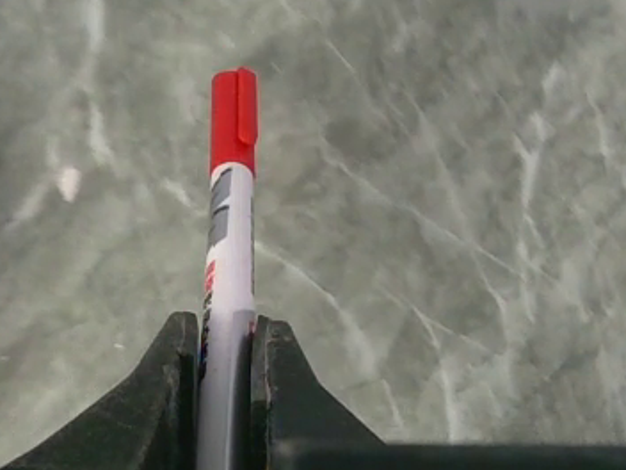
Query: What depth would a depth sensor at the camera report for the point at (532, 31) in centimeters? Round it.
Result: 23 centimeters
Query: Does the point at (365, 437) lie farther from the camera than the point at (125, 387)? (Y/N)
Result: N
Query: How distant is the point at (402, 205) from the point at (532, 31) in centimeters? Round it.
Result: 6 centimeters
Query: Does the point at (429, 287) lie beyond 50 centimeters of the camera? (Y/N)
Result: N
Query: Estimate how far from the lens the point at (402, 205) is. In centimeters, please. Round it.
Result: 22 centimeters
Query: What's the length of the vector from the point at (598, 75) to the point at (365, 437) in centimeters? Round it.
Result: 16 centimeters
